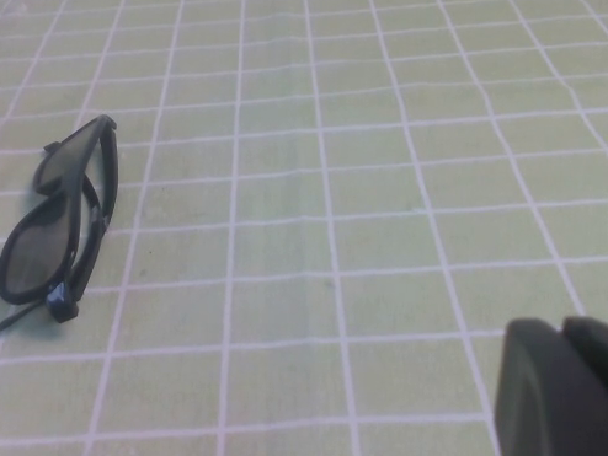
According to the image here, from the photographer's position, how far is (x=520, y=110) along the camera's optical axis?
448 mm

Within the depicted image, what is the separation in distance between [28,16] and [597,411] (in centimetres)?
59.3

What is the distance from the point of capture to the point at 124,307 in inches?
13.11

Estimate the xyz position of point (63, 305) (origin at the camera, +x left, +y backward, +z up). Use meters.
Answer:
(0.102, -0.312, -0.033)

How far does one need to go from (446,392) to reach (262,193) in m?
0.152

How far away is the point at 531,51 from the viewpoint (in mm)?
504

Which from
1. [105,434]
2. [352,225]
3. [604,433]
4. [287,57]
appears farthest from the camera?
[287,57]

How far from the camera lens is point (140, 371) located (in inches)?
12.02

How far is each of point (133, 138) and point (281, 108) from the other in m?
0.092

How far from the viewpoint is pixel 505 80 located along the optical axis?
476 mm

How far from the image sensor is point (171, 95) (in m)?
0.482

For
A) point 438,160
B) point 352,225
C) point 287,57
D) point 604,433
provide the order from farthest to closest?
point 287,57 → point 438,160 → point 352,225 → point 604,433

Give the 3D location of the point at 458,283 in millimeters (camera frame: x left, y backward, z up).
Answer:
(-69, -339, -25)

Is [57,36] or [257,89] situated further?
[57,36]

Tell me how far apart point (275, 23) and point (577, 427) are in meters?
0.505

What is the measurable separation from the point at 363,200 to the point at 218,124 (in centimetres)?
11.5

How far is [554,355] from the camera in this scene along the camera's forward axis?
10.2 centimetres

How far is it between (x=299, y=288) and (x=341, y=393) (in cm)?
6.1

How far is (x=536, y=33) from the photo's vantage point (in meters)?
0.523

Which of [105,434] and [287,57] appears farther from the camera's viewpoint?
[287,57]

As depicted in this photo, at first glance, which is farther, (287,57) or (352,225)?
(287,57)

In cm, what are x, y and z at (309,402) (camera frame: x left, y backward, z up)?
(-0.2, -29.1, -6.8)

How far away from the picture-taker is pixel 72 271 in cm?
32.8
